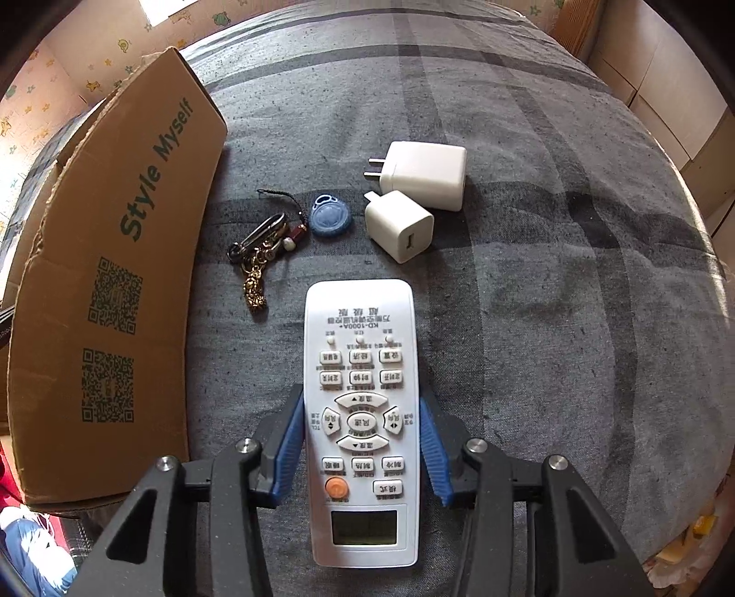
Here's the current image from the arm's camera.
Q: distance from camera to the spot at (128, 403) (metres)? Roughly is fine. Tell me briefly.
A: The spot at (128, 403) has a depth from the camera of 0.10 metres.
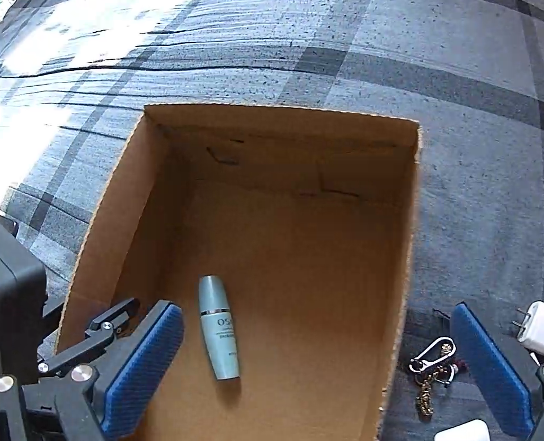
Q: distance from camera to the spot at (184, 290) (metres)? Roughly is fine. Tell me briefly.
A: The spot at (184, 290) has a depth from the camera of 0.29 metres.
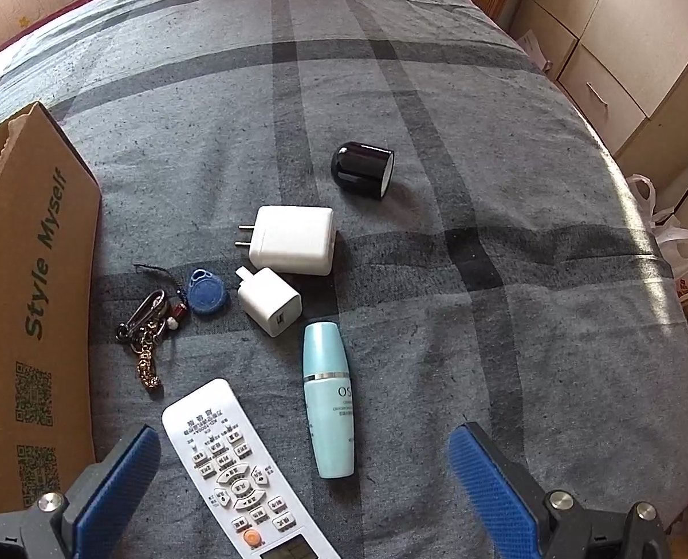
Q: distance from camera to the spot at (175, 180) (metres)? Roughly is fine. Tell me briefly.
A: The spot at (175, 180) has a depth from the camera of 0.26 metres.
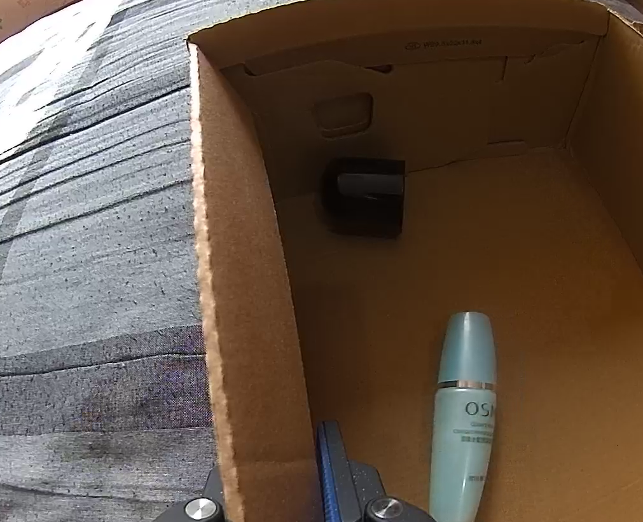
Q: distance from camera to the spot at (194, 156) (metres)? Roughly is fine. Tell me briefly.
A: The spot at (194, 156) has a depth from the camera of 0.10 metres.
